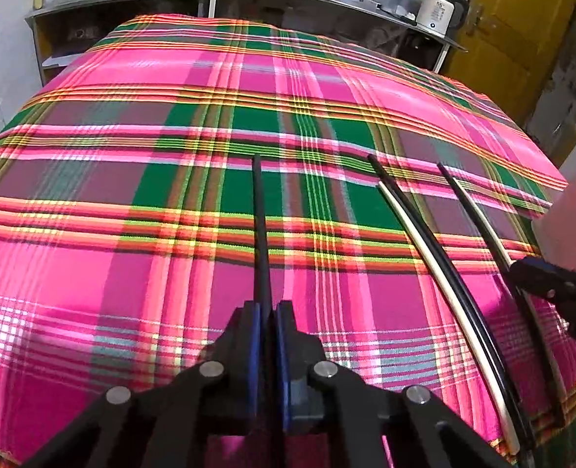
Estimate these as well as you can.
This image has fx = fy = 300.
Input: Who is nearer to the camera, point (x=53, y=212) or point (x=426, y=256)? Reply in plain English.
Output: It's point (x=53, y=212).
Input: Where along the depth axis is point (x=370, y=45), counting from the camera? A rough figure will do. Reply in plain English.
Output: About 1285 millimetres.
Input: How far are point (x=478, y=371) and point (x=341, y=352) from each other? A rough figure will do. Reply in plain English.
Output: I'd say 85 millimetres.
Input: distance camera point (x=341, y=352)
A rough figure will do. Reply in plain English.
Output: 124 millimetres.
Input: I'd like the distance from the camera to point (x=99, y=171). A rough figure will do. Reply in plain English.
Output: The camera is 153 millimetres from point (x=99, y=171).
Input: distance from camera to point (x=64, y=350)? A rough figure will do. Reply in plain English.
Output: Looks like 93 millimetres.
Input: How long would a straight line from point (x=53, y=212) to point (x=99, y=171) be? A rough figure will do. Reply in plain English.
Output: Approximately 40 millimetres.
